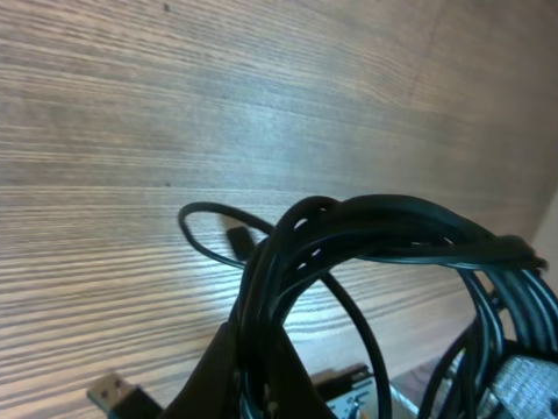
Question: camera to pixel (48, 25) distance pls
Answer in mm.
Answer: Around 182 millimetres.

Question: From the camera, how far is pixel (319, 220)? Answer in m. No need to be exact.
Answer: Around 0.11 metres.

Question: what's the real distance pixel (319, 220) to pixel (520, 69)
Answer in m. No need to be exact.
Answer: Around 0.47 metres.

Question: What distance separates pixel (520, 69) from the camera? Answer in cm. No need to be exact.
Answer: Around 46 centimetres.

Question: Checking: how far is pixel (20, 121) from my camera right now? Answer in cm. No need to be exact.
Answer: Around 19 centimetres.

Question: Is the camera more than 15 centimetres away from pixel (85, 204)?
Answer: Yes.

